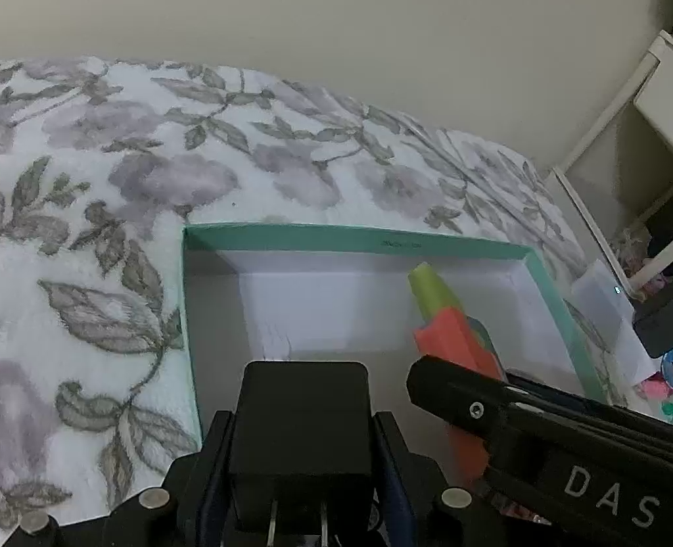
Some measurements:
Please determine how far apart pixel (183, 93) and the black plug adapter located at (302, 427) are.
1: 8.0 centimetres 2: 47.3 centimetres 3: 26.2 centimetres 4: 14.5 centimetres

3

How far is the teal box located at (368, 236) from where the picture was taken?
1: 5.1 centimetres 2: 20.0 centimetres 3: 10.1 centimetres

2

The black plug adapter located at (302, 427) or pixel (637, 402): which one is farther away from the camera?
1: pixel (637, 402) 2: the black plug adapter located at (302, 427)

1

